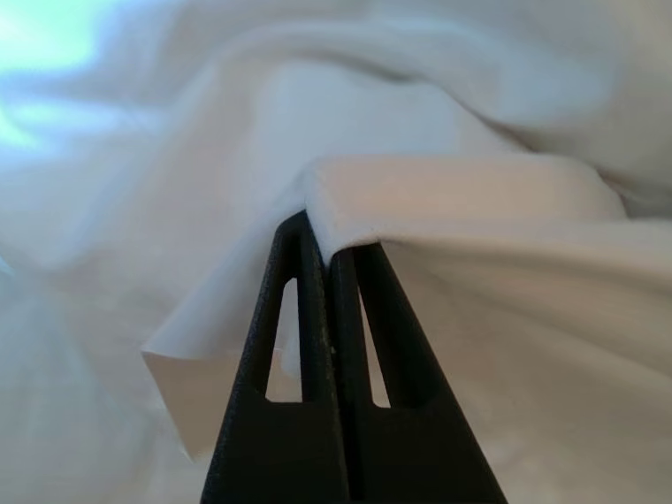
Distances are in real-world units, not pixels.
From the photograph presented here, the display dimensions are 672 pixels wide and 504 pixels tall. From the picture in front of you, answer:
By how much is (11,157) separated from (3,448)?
0.129 meters

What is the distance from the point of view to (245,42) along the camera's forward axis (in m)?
0.238

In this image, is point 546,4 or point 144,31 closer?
point 546,4

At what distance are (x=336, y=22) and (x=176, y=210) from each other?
0.102 metres

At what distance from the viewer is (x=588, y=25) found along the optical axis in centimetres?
19.9

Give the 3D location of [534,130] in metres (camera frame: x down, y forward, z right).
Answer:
(-0.045, 0.223, 0.073)

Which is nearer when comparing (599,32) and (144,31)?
(599,32)

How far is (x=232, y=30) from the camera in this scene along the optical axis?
0.240m

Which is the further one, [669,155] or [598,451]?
[598,451]

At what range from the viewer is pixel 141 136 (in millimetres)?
240

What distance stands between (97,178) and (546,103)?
18.1cm

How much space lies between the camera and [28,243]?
0.232 m

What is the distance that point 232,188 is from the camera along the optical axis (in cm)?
22.3

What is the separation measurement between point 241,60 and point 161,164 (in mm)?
57

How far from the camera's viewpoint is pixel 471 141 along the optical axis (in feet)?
0.745

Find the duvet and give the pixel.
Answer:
(454, 193)

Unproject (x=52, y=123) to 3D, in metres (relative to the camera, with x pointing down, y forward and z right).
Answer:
(-0.059, 0.246, -0.128)

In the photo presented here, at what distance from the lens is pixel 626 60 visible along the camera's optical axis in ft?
0.652
